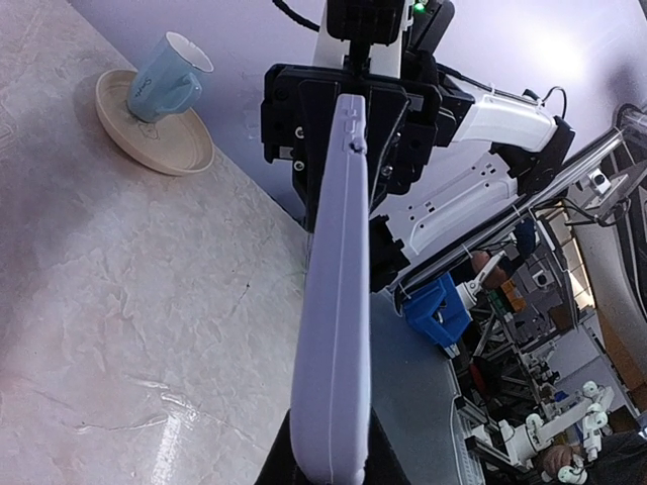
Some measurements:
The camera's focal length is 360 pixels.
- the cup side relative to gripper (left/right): Left.
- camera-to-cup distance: 38.4 cm.
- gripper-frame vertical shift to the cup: Up 9.0 cm.
